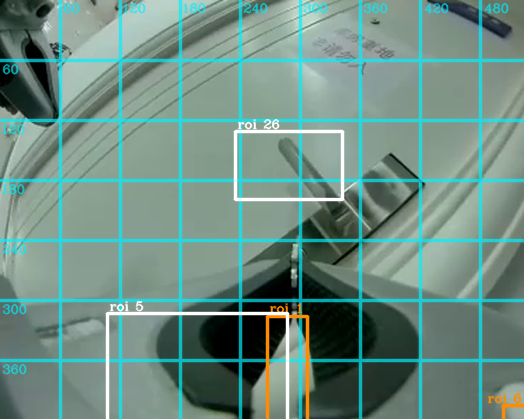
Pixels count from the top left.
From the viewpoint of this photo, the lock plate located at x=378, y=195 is 26cm away.
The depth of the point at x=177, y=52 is 59cm.
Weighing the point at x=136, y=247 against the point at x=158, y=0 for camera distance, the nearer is the point at x=136, y=247.
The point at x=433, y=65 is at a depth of 28cm.
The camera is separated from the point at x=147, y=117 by 50cm.
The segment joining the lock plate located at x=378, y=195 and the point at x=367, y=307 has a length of 23cm.
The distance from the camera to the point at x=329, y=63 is 36cm.
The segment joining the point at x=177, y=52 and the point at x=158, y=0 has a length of 98cm.
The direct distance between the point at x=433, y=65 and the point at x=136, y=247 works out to 69cm.
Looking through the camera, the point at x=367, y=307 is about 7cm away.
